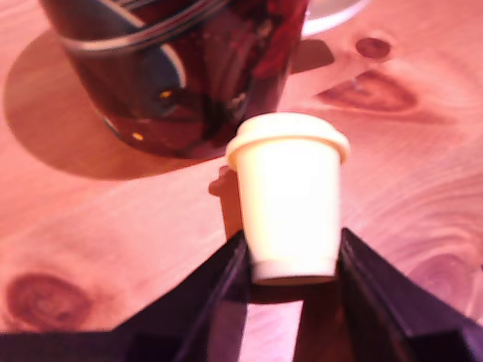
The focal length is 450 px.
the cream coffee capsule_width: 2.8cm.
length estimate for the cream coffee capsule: 4.4cm.
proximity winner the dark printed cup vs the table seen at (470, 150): The dark printed cup.
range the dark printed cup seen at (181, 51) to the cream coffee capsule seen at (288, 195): 4.5cm.
